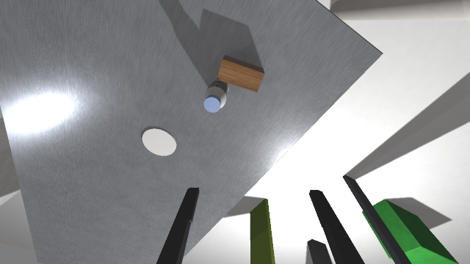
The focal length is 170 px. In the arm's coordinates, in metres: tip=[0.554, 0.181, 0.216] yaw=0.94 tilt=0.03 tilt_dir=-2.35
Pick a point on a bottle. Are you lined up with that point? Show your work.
Bottle: pixel (215, 95)
Going straight down, the gripper lands at: (249, 87)
Error right in the picture ~ -0.062 m
Error up in the picture ~ -0.003 m
Picture right, in the arm's axes = (cos(yaw), sin(yaw)) = (cos(0.94), sin(0.94)) = (0.590, 0.808)
Picture up, in the arm's axes = (-sin(yaw), cos(yaw)) = (-0.808, 0.590)
Move = error right * picture right + error up * picture up = -0.062 * (0.590, 0.808) + (-0.003) * (-0.808, 0.590) = (-0.034, -0.052) m
New position = tip + move = (0.554, 0.181) + (-0.034, -0.052) = (0.520, 0.129) m
Length of the move = sqrt((-0.034)**2 + (-0.052)**2) = 0.062 m
Lined up (within 0.02 m)? 0.062 >= 0.02, so no
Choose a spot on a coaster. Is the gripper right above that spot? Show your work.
Coaster: pixel (159, 141)
Going straight down, the gripper lands at: (249, 87)
Error right in the picture ~ -0.240 m
Error up in the picture ~ -0.170 m
Picture right, in the arm's axes = (cos(yaw), sin(yaw)) = (cos(0.94), sin(0.94)) = (0.590, 0.808)
Picture up, in the arm's axes = (-sin(yaw), cos(yaw)) = (-0.808, 0.590)
Move = error right * picture right + error up * picture up = -0.240 * (0.590, 0.808) + (-0.170) * (-0.808, 0.590) = (-0.004, -0.294) m
New position = tip + move = (0.554, 0.181) + (-0.004, -0.294) = (0.550, -0.113) m
Length of the move = sqrt((-0.004)**2 + (-0.294)**2) = 0.294 m
Lined up (within 0.02 m)? 0.294 >= 0.02, so no
